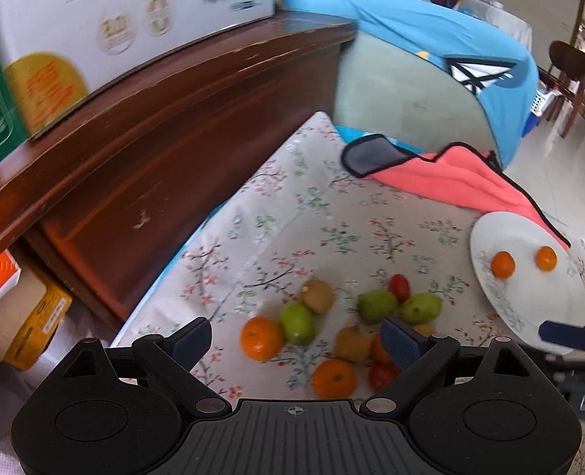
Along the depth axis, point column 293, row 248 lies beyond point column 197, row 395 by 0.225 m.
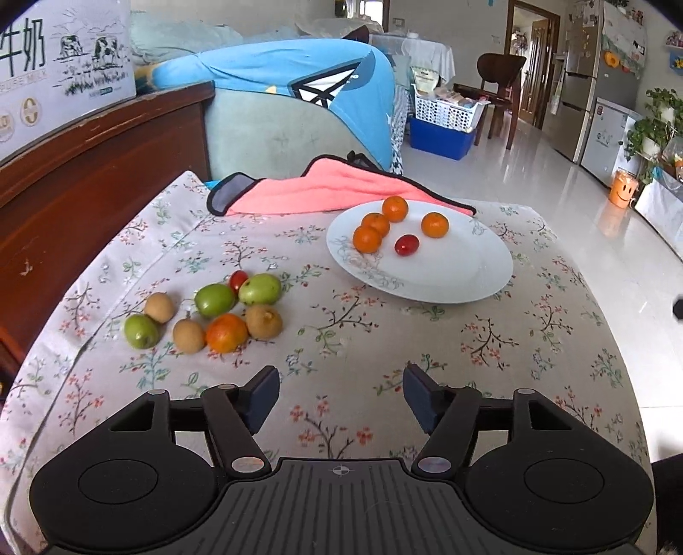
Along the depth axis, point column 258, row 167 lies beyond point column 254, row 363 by 0.284 m.
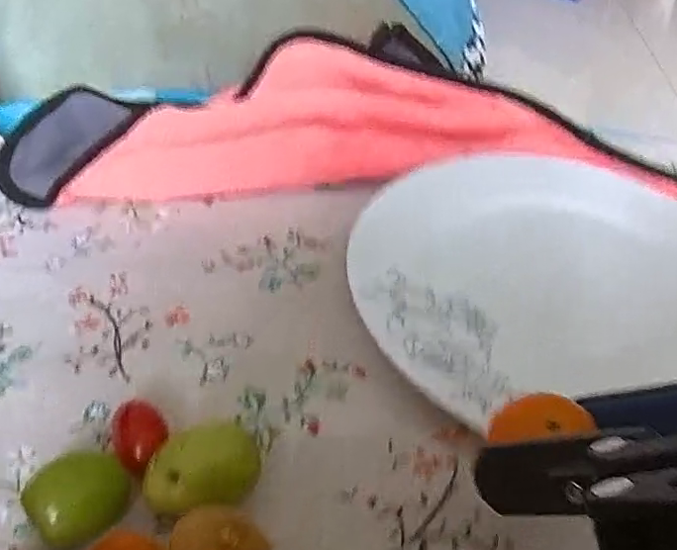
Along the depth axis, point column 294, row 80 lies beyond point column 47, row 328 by 0.114 m.
